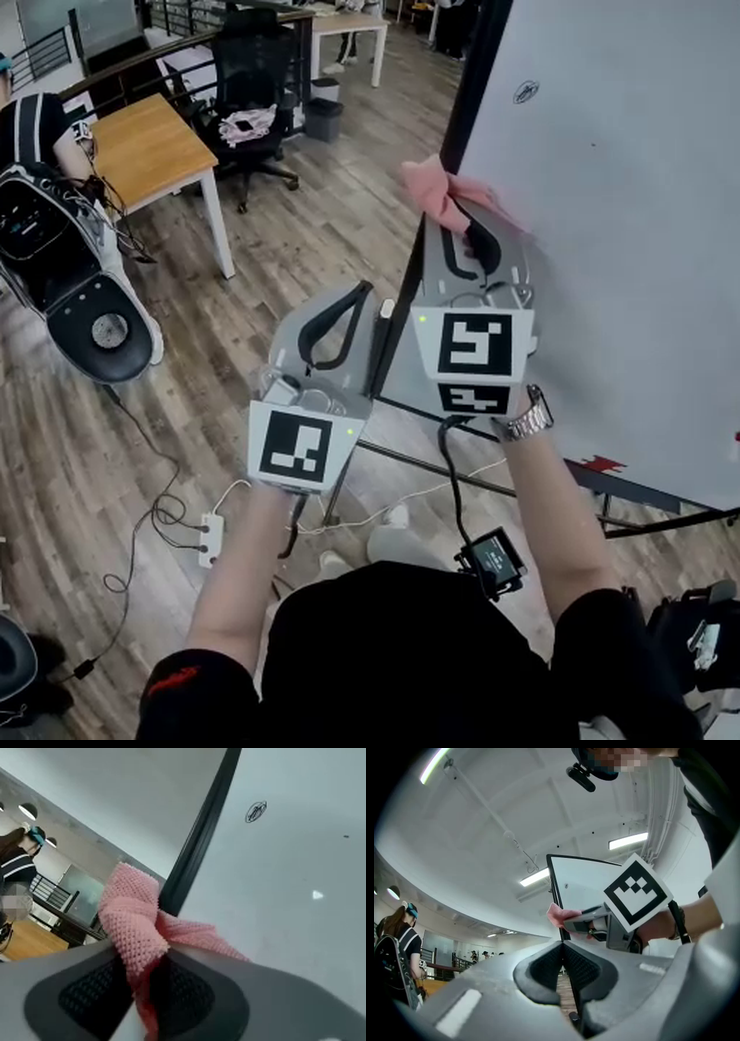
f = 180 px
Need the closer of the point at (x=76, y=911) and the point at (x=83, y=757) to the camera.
Pretty sure it's the point at (x=83, y=757).
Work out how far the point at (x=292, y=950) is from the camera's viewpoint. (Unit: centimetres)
Somewhere near 12 cm.
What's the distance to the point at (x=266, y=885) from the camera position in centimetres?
14 cm from the camera.
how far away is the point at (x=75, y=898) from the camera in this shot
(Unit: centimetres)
It's about 632 cm away.
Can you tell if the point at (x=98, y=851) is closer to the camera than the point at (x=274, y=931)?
no
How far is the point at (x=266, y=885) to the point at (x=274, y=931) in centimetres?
Close to 3 cm.
